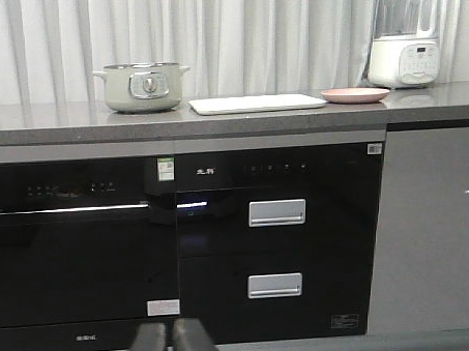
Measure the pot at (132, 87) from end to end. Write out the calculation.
Physical size ≈ 22.7 cm
Edges: (104, 89), (180, 86)
Size in pixels = √((180 - 104)² + (89 - 86)²) = 76 px
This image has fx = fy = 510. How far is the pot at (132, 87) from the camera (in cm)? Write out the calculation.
Depth = focal length · physical size / size in pixels = 510 · 22.7 / 76 = 152.3 cm
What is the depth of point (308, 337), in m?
1.642
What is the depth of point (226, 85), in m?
1.958
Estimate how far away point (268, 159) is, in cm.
142.9
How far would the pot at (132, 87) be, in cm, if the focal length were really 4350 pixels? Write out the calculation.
Depth = focal length · physical size / size in pixels = 4350 · 22.7 / 76 = 1299.3 cm
